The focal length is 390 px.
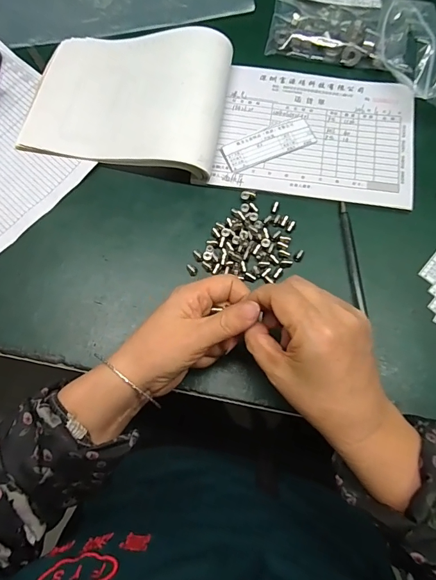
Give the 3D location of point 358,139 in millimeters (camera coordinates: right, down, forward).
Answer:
(141, -151, 389)

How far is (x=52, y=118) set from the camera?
0.40m

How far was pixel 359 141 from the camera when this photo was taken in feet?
1.27

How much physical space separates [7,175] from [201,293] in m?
0.26

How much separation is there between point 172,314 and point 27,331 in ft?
0.51

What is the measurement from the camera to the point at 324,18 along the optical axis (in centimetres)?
42.9

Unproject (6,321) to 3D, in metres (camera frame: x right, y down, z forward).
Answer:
(-0.188, 0.028, 0.345)

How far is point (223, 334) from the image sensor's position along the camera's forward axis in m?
0.26

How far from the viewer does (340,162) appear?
0.38 metres

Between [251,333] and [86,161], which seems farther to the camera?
[86,161]

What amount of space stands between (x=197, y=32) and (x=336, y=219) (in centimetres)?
23.0

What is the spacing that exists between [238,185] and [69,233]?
167 mm

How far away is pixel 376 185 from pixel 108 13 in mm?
357

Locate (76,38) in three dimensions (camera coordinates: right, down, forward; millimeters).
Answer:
(-156, -278, 428)

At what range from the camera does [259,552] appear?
0.848 feet

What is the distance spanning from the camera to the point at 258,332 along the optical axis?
0.26 meters

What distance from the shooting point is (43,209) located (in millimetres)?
376

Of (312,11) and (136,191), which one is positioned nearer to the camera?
(136,191)

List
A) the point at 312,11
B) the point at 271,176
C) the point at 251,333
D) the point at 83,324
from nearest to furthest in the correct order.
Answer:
the point at 251,333, the point at 83,324, the point at 271,176, the point at 312,11

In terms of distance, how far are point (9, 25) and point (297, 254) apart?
425 millimetres

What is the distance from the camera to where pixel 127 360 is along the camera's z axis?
264 mm

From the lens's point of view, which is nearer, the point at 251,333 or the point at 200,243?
the point at 251,333

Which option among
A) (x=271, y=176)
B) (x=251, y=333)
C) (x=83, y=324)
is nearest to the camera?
(x=251, y=333)
